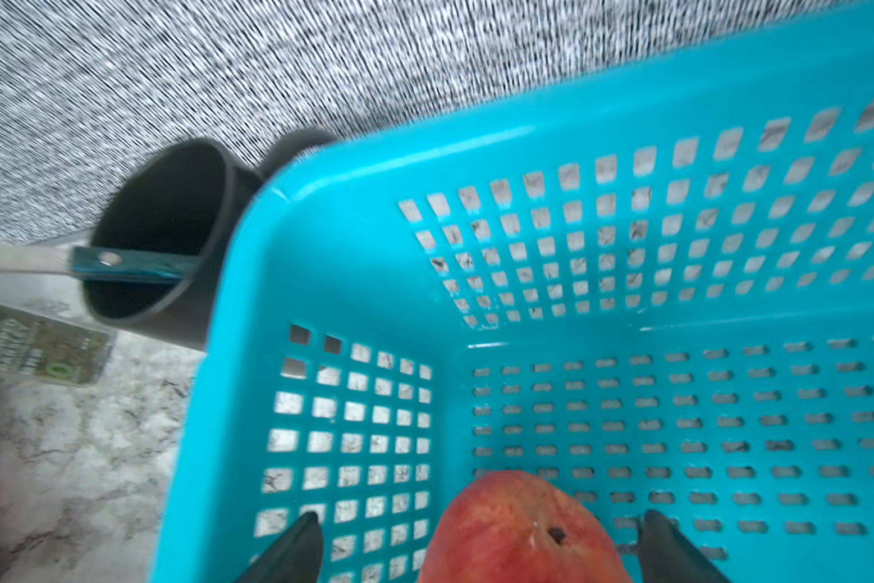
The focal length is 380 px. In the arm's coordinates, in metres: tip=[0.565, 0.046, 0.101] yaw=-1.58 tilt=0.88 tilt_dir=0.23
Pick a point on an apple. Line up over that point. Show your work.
Apple: at (531, 572)
Spot straight below the gripper: (494, 531)
Error right in the picture ≈ 0.011 m
Error up in the picture ≈ -0.008 m
Picture right, in the arm's axes = (cos(yaw), sin(yaw)) = (cos(-1.58), sin(-1.58)) = (-0.009, -1.000)
Picture up, in the arm's axes = (-sin(yaw), cos(yaw)) = (1.000, -0.009)
Move = error right * picture right + error up * picture up = 0.011 * (-0.009, -1.000) + (-0.008) * (1.000, -0.009) = (-0.008, -0.011) m
Goal = tip + move = (0.565, 0.046) + (-0.008, -0.011) = (0.557, 0.035) m
Distance to move = sqrt((-0.008)^2 + (-0.011)^2) = 0.014 m
Already lined up (within 0.02 m)? 0.014 < 0.02, so yes
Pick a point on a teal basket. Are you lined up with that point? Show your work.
Teal basket: at (364, 163)
Spot straight below the gripper: (494, 531)
Error right in the picture ≈ -0.029 m
Error up in the picture ≈ 0.095 m
Picture right, in the arm's axes = (cos(yaw), sin(yaw)) = (cos(-1.58), sin(-1.58)) = (-0.009, -1.000)
Picture up, in the arm's axes = (-sin(yaw), cos(yaw)) = (1.000, -0.009)
Move = error right * picture right + error up * picture up = -0.029 * (-0.009, -1.000) + 0.095 * (1.000, -0.009) = (0.095, 0.028) m
Goal = tip + move = (0.565, 0.046) + (0.095, 0.028) = (0.660, 0.074) m
Distance to move = sqrt(0.095^2 + 0.028^2) = 0.099 m
Lined up (within 0.02 m)? 0.099 >= 0.02, so no
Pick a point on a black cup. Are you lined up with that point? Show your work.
Black cup: at (172, 229)
Spot straight below the gripper: (494, 531)
Error right in the picture ≈ -0.156 m
Error up in the picture ≈ 0.117 m
Picture right, in the arm's axes = (cos(yaw), sin(yaw)) = (cos(-1.58), sin(-1.58)) = (-0.009, -1.000)
Picture up, in the arm's axes = (-sin(yaw), cos(yaw)) = (1.000, -0.009)
Move = error right * picture right + error up * picture up = -0.156 * (-0.009, -1.000) + 0.117 * (1.000, -0.009) = (0.118, 0.155) m
Goal = tip + move = (0.565, 0.046) + (0.118, 0.155) = (0.683, 0.201) m
Distance to move = sqrt(0.118^2 + 0.155^2) = 0.195 m
Lined up (within 0.02 m)? 0.195 >= 0.02, so no
